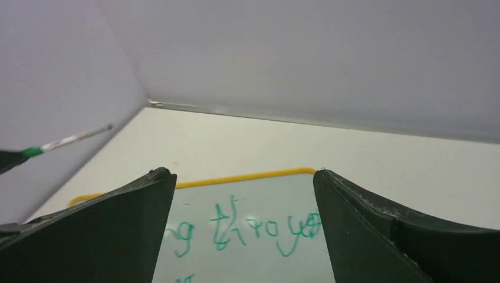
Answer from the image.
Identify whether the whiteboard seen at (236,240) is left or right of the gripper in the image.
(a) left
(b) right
a
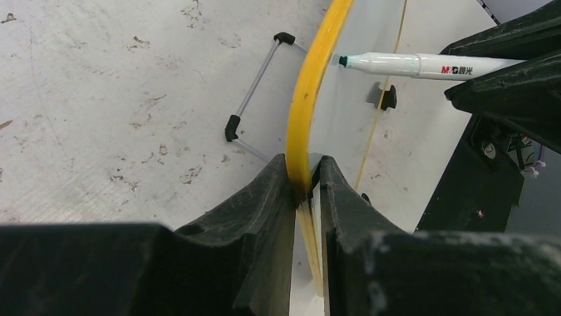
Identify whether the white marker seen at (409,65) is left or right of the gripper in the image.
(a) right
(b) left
a
